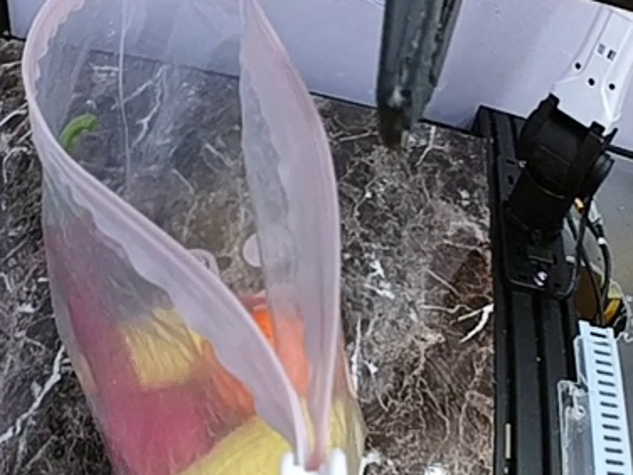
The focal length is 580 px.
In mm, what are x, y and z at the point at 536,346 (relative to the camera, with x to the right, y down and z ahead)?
(193, 95, 476)

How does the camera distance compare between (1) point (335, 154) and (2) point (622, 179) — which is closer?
(1) point (335, 154)

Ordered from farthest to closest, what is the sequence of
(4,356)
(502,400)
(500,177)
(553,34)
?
1. (553,34)
2. (500,177)
3. (502,400)
4. (4,356)

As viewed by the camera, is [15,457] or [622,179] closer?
[15,457]

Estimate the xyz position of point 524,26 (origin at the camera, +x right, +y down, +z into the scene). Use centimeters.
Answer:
(26.1, -26.4, 65.9)

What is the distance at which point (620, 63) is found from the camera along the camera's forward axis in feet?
1.373

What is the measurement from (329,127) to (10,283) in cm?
38.1

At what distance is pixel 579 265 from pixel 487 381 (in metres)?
0.188

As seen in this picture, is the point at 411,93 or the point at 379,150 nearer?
the point at 411,93

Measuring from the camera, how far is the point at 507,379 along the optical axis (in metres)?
0.452

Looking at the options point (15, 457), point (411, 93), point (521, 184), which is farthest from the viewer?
point (521, 184)

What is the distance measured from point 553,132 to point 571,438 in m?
0.261

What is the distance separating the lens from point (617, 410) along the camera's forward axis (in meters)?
0.433

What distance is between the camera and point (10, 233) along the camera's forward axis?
0.466 metres

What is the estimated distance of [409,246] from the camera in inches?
20.97

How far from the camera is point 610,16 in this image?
413 mm

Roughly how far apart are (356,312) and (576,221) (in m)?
0.281

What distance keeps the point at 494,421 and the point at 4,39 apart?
764 mm

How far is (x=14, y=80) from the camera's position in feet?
2.061

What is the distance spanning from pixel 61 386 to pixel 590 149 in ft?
1.524

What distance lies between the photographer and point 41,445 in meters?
0.346

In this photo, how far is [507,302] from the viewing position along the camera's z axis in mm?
506

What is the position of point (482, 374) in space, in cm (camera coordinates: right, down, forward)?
(13.4, 11.1, 44.5)
